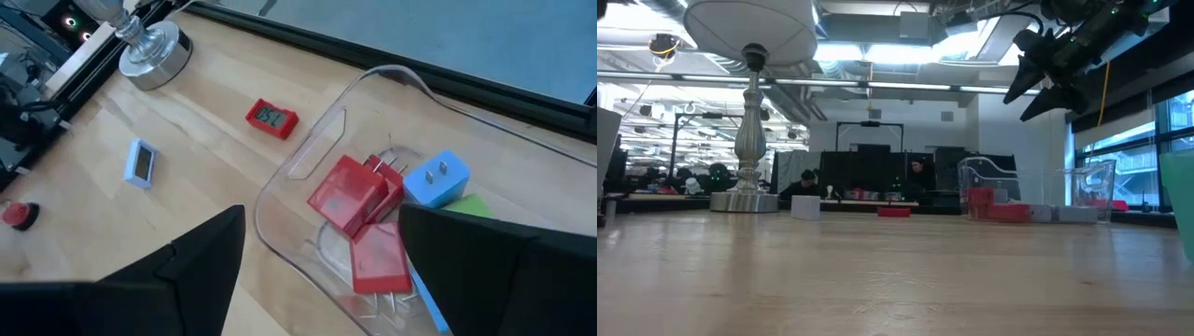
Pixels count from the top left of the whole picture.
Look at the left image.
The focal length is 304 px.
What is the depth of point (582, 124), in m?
0.253
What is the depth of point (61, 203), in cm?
47.1
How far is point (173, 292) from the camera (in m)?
0.057
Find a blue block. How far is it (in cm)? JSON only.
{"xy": [436, 177], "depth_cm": 23.5}
